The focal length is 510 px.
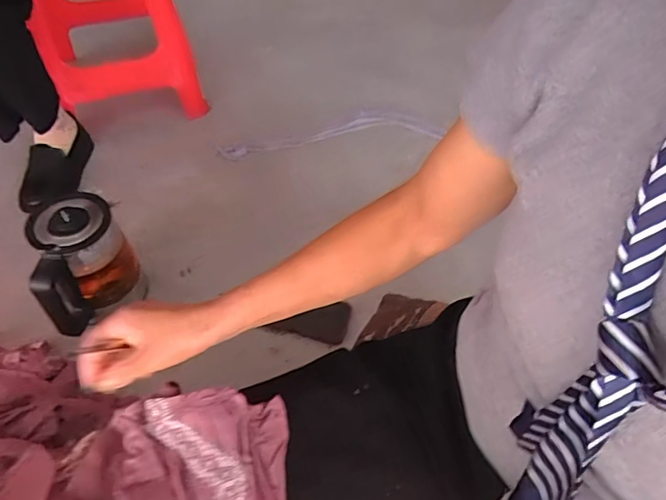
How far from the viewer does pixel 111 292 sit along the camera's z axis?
0.820m

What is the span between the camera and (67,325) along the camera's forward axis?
764mm

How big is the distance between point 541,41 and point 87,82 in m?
1.029

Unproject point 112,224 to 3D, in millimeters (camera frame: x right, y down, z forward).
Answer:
(-329, -38, 756)

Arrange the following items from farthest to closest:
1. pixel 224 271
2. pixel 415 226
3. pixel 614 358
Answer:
pixel 224 271 → pixel 415 226 → pixel 614 358

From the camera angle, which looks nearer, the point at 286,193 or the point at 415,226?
the point at 415,226

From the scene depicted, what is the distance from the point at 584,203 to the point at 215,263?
78.1cm

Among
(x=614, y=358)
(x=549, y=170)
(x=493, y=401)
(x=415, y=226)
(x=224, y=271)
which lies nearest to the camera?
(x=614, y=358)

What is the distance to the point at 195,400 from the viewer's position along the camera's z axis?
44.1cm

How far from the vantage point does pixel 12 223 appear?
3.219 ft

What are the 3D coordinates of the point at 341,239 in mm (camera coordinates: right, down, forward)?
(8, -9, 440)

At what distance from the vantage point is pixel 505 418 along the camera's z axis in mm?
375

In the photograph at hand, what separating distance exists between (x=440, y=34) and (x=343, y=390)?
1496 millimetres

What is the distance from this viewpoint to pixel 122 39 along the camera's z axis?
4.382ft

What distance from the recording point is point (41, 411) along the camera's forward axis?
61.9 cm

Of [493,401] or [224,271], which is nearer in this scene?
[493,401]

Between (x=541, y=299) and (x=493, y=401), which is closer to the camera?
(x=541, y=299)

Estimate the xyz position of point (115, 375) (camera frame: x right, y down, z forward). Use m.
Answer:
(-0.186, 0.108, 0.434)

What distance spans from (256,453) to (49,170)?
803 mm

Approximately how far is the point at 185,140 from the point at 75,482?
2.823ft

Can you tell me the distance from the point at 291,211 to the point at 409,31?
3.007 feet

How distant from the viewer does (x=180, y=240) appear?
0.969 meters

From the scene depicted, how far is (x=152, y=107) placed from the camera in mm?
1149
